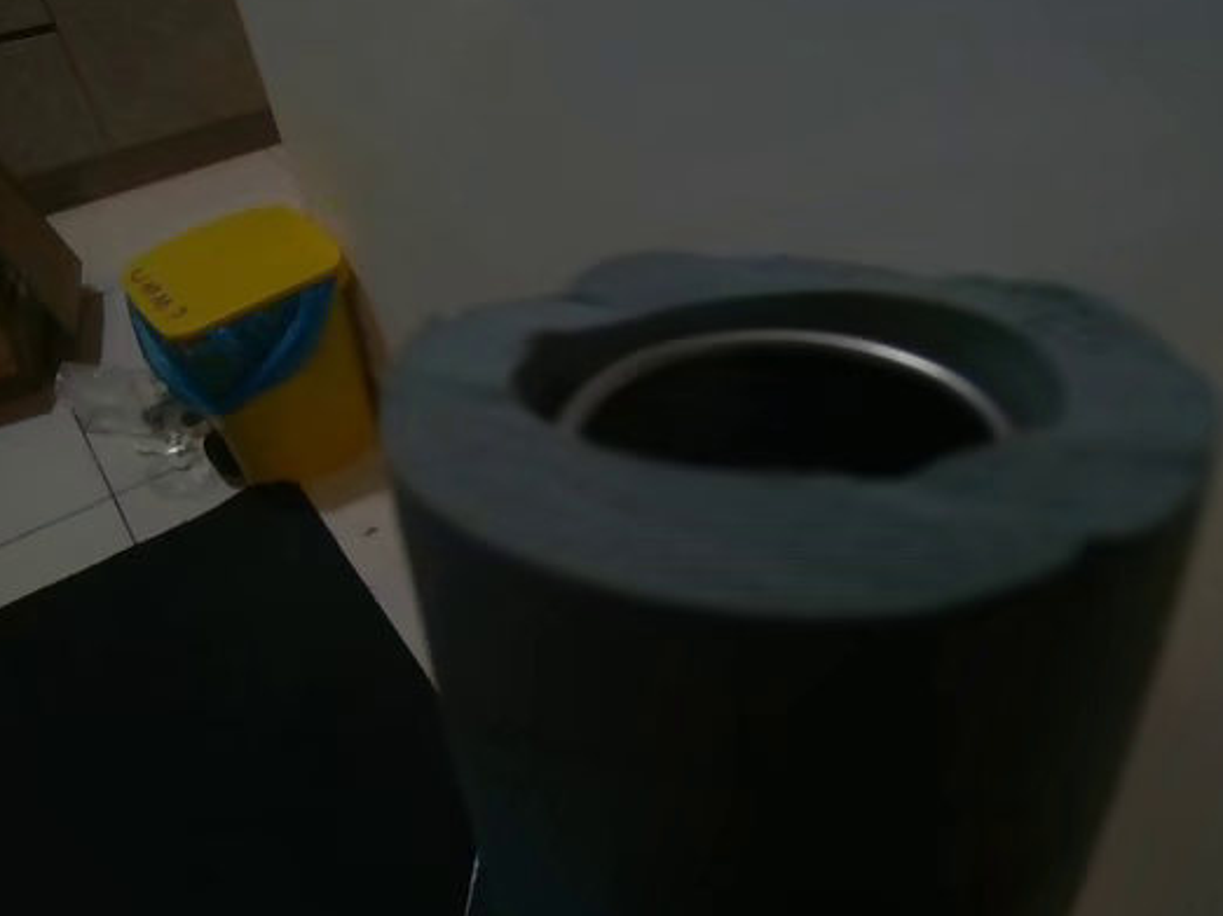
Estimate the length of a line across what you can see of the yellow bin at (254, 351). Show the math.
Physical size ≈ 20.5 cm
Edges: (167, 381), (349, 320)
Size in pixels = sqrt((349 - 167)^2 + (381 - 320)^2) = 192 px
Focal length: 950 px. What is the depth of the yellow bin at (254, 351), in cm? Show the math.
Depth = focal length * physical size / size in pixels = 950 * 20.5 / 192 = 101.4 cm
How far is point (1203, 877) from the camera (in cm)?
41.5
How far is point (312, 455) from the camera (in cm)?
113.8
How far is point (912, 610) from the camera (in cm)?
9.4
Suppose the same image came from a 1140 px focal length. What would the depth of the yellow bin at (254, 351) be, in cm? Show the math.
Depth = focal length * physical size / size in pixels = 1140 * 20.5 / 192 = 121.7 cm
